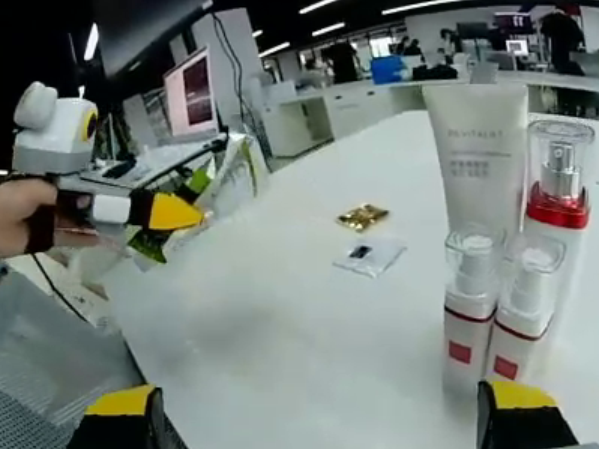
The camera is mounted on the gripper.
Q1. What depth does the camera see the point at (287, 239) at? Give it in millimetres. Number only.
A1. 463

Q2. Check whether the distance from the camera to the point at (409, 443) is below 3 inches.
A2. No

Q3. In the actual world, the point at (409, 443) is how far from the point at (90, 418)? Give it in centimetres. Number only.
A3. 18.2

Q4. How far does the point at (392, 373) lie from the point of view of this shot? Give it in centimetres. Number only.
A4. 21.6

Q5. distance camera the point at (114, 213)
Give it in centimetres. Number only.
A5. 22.6

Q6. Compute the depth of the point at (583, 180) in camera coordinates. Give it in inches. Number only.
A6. 4.5

